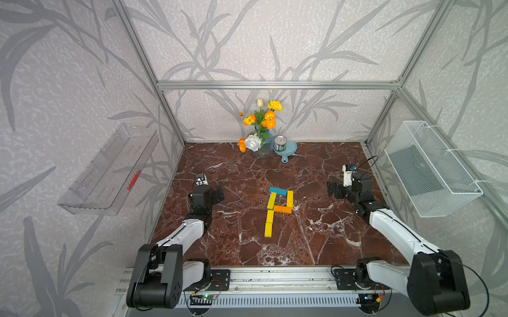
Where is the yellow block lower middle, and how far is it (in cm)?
(270, 213), 91.7 cm
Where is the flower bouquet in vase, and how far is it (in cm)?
(259, 142), 84.8 cm
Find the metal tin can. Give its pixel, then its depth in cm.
(280, 141), 116.2 cm
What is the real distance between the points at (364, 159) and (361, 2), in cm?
76.7
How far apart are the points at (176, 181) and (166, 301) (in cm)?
73.0
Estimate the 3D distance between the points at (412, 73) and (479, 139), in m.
0.429
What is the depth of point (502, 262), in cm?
56.7
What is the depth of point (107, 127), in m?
0.695
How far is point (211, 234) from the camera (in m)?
0.868
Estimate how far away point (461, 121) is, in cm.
68.2
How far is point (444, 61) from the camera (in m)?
0.748
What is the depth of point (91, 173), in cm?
62.5
